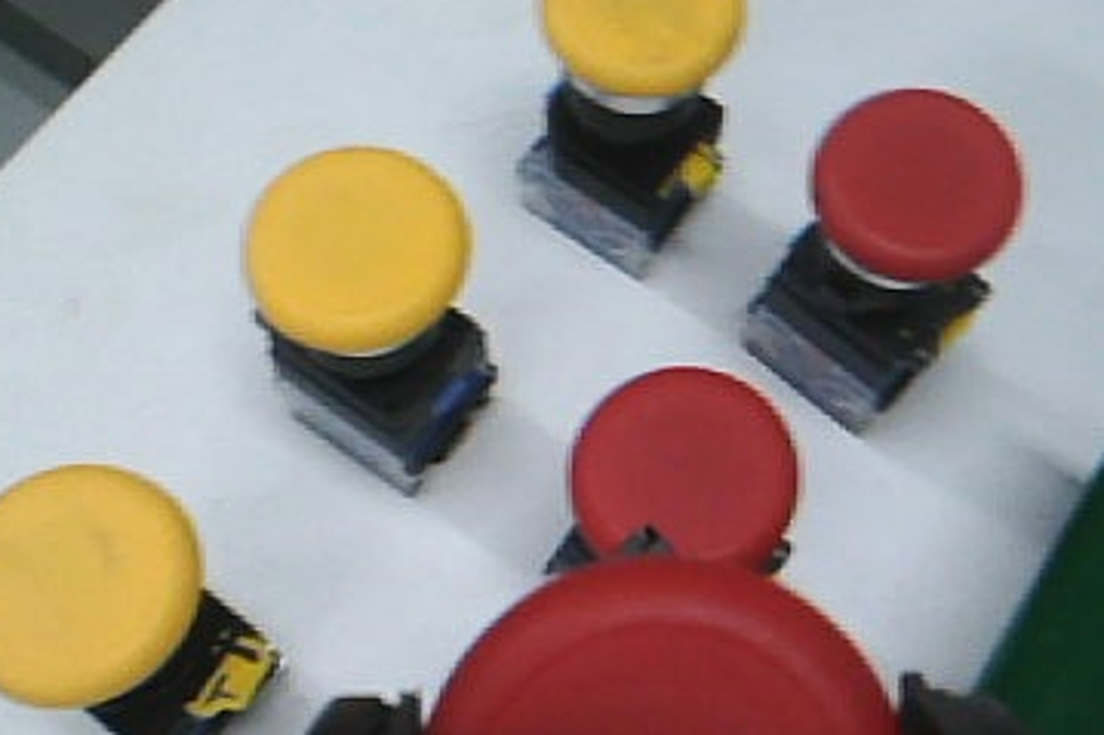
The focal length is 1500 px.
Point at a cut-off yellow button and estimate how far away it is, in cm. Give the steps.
Pixel: (358, 241)
Opposite edges: (247, 252), (468, 252)
Span in pixels = 468 - 247 = 221 px
Physical span ≈ 3.7 cm
Depth = focal length * physical span / span in pixels = 1500 * 3.7 / 221 = 25.1 cm
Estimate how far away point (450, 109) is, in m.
0.351
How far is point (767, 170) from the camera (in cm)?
35.0
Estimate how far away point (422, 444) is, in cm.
29.6
